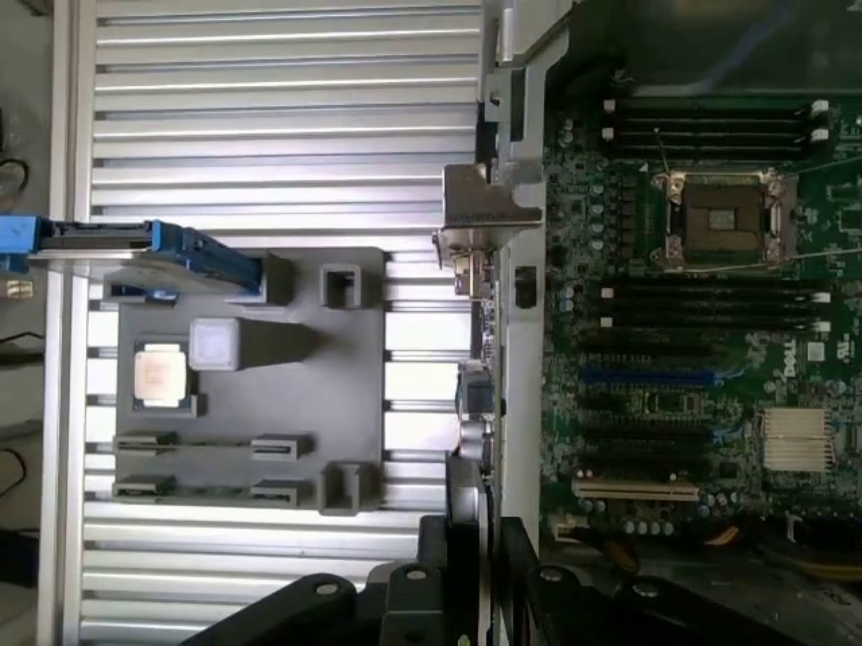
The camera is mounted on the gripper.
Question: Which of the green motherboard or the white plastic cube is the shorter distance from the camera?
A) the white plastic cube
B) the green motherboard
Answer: A) the white plastic cube

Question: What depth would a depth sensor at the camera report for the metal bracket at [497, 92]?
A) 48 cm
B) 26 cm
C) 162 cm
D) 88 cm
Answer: B) 26 cm

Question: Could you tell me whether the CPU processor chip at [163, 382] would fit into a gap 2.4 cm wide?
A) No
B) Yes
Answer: A) No

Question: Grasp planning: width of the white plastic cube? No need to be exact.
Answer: 3 cm.

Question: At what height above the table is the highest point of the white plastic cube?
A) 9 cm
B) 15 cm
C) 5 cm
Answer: B) 15 cm

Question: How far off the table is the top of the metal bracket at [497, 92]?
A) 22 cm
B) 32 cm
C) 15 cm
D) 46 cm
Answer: C) 15 cm

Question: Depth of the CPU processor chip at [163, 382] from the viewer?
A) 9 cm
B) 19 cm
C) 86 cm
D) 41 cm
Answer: D) 41 cm

